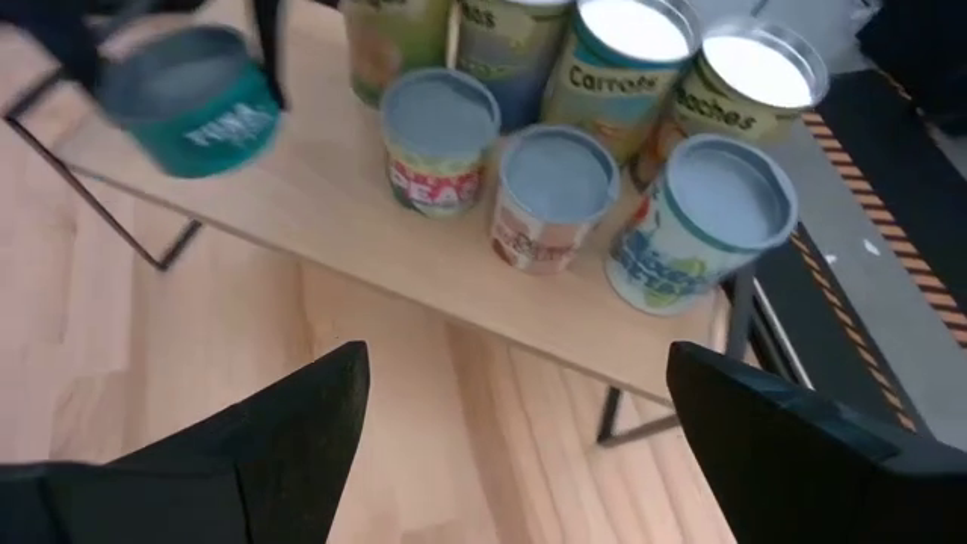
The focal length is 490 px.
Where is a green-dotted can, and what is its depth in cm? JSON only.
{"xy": [395, 27], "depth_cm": 27.7}
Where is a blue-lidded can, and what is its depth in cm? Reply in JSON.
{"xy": [511, 29], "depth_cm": 26.2}
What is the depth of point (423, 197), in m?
0.279
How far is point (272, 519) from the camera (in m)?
0.067
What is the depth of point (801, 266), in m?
1.484
